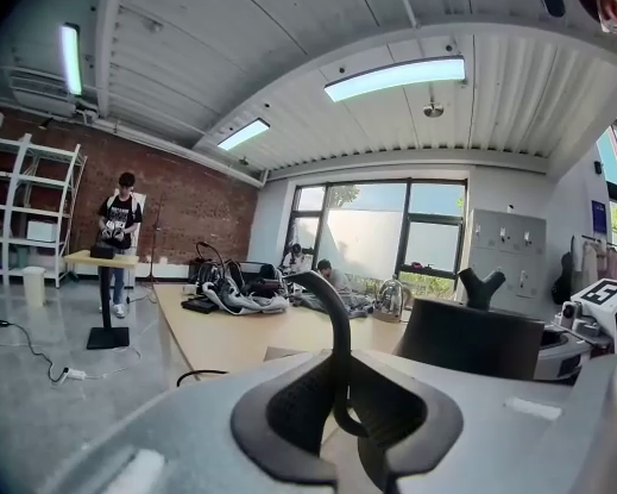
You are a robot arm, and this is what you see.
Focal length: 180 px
More than 30 ft between the camera and the surface at <206, 252>? Yes or no?
Answer:
no
What depth does the camera see the surface at <369, 175> at in feet?
Answer:
I'd estimate 9.8 ft.
Tell me the distance between the camera and the surface at <326, 133>. Answer in feet.
Answer:
Around 8.4 ft.
Quick one: depth of the surface at <414, 154> in feet?
Answer:
It's 7.5 ft away.
Depth estimate for the surface at <325, 163>, please. Answer in feet.
Answer:
The camera is 10.9 ft from the surface at <325, 163>.
What distance separates the surface at <492, 227> from the camera in feet?
Answer:
Maybe 4.3 ft.
